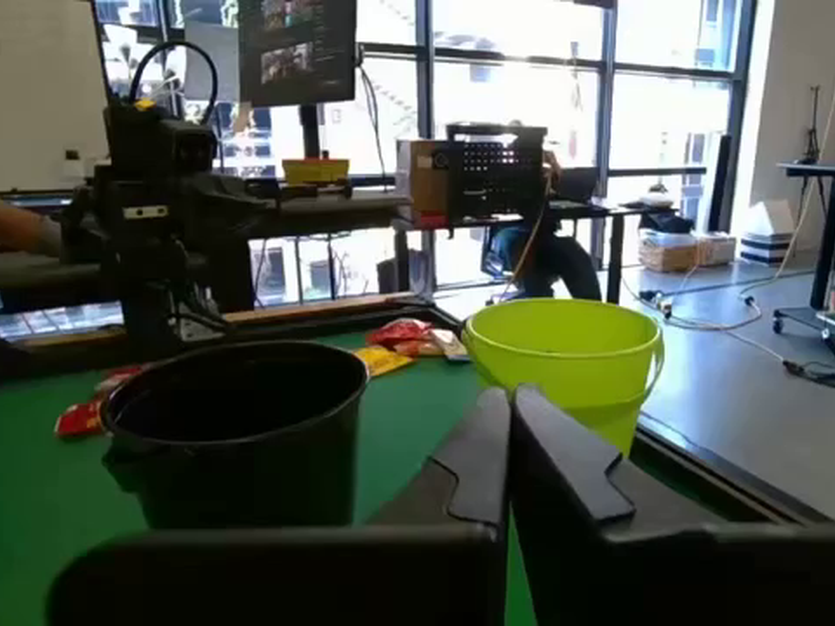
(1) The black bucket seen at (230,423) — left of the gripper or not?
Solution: yes
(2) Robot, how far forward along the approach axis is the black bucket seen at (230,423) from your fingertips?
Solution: 25.0 cm
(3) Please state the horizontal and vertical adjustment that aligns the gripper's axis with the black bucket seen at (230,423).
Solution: left: 17.2 cm, down: 15.8 cm
